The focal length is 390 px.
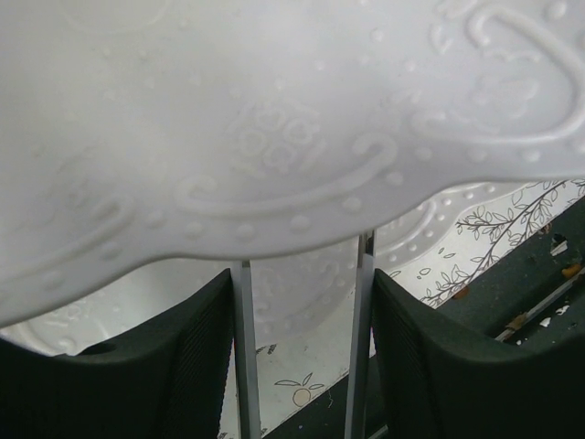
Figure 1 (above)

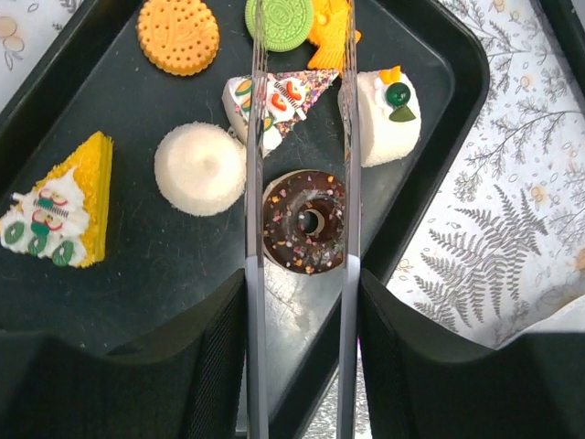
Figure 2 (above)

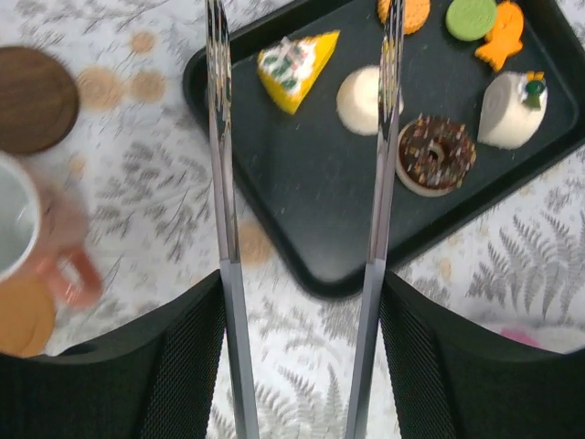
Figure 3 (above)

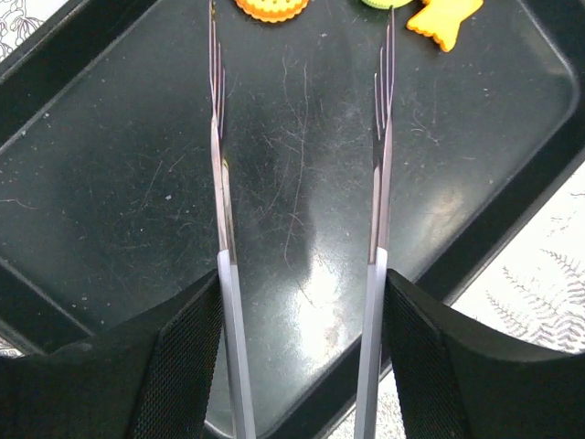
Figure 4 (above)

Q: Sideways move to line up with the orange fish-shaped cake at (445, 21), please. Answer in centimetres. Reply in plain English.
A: In the left-right direction, the orange fish-shaped cake at (445, 21) is displaced from the claw by 7.7 cm right.
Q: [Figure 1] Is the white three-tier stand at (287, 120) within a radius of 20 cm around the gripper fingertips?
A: Yes
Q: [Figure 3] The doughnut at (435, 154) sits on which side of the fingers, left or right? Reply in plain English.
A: The doughnut at (435, 154) is positioned to the gripper's right.
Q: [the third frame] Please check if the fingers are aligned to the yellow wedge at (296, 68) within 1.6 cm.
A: No
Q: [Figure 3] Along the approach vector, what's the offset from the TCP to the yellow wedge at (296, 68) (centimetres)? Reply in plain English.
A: Looking down the gripper's axis, the fingertips are behind the yellow wedge at (296, 68) by 21.4 cm.
